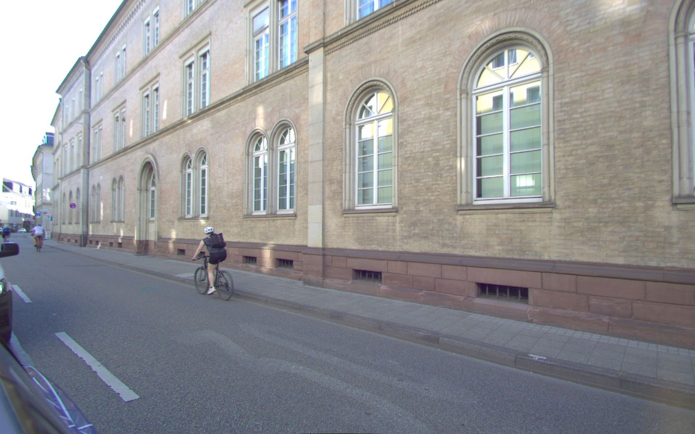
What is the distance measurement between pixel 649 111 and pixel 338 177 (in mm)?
5652

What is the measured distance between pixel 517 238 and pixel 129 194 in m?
21.1

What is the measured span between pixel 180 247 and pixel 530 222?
1376 cm

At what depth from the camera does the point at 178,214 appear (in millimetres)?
15706

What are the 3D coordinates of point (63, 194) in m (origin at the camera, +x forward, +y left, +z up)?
(33.09, 25.58, 1.89)

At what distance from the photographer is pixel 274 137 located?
11.1 metres

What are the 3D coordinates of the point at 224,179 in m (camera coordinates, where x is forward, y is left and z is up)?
(13.00, 4.24, 1.26)

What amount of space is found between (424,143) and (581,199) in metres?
2.83

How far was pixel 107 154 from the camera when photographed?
2421 centimetres

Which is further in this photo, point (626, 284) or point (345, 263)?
point (345, 263)

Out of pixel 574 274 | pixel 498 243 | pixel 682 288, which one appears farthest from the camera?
pixel 498 243

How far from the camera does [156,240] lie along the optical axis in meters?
17.2

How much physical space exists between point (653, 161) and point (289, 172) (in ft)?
27.1

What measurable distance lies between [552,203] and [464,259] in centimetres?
165

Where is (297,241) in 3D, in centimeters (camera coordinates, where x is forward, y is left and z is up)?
(1003, 125, -70)

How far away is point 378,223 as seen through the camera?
303 inches

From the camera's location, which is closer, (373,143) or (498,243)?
(498,243)

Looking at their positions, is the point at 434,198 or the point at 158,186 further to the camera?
the point at 158,186

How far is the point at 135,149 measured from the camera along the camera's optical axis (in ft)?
65.8

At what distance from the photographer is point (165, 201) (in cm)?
1676

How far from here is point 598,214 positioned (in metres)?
5.04

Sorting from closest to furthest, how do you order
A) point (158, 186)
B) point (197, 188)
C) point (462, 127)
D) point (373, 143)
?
point (462, 127)
point (373, 143)
point (197, 188)
point (158, 186)

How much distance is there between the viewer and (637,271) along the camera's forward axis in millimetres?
4674
